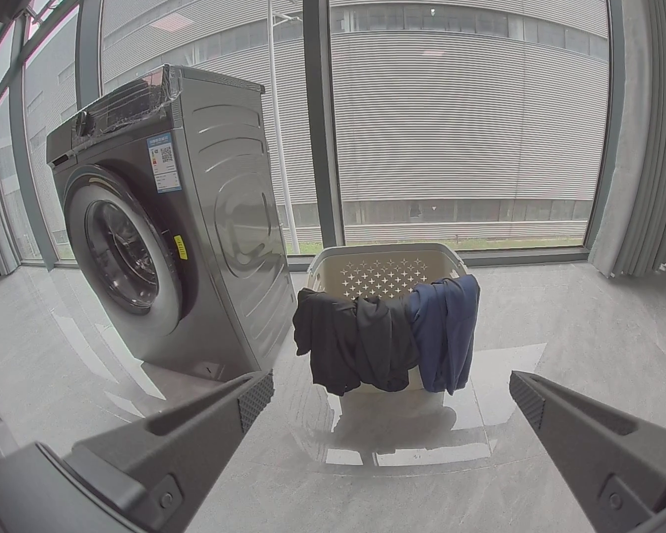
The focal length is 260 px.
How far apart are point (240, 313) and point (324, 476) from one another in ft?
1.432

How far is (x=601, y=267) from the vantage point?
0.857 meters

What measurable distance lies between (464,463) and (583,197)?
143.1 centimetres

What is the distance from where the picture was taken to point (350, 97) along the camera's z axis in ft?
3.228

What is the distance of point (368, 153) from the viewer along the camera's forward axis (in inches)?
43.07

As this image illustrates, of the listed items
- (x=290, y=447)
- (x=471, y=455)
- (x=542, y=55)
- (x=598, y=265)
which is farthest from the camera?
(x=598, y=265)

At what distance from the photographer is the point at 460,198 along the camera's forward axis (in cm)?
111.3

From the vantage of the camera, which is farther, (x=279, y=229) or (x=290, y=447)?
(x=279, y=229)

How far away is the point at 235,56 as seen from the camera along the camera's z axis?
0.944m

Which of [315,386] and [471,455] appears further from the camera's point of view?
[315,386]

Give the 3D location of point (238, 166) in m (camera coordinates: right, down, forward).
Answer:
(-0.246, -0.246, 0.622)

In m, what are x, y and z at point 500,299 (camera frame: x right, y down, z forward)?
(0.686, 0.151, 0.928)

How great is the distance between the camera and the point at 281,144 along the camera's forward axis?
3.662 feet

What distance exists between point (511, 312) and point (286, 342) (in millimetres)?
860

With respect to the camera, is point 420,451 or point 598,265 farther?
point 598,265

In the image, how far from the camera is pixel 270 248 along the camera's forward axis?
82.2 centimetres

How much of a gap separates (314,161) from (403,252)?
54.9cm

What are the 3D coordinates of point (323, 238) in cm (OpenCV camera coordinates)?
(-4.2, -12.4, 116.3)

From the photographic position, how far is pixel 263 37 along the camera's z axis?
88.4 cm

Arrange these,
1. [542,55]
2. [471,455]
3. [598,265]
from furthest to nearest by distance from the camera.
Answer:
[598,265], [542,55], [471,455]

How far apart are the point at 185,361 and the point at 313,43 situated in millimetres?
1181

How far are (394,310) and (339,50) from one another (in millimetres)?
1082

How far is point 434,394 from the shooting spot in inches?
25.48
